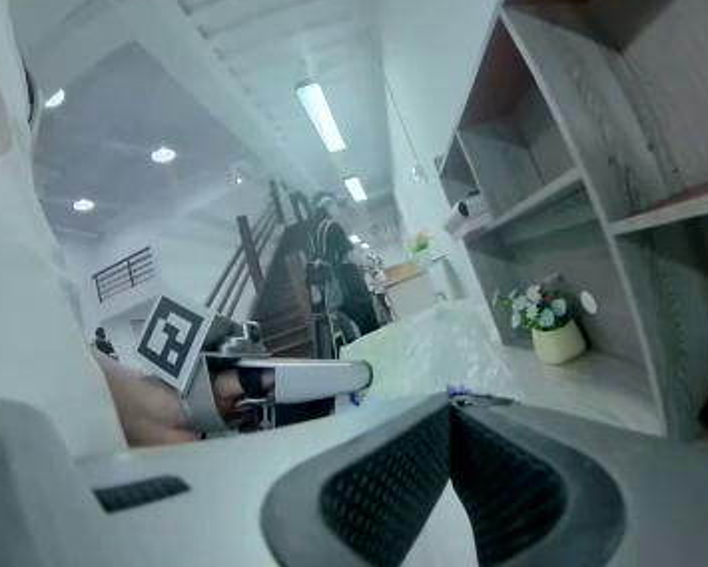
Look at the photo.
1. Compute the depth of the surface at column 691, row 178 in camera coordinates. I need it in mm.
176 mm
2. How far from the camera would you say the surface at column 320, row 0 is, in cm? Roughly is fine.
146 cm
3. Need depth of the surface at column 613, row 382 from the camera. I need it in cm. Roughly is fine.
38 cm
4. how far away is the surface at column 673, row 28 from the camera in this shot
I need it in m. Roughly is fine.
0.12 m
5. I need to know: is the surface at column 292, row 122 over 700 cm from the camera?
No
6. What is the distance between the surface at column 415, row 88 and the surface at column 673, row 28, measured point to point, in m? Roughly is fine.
1.32 m
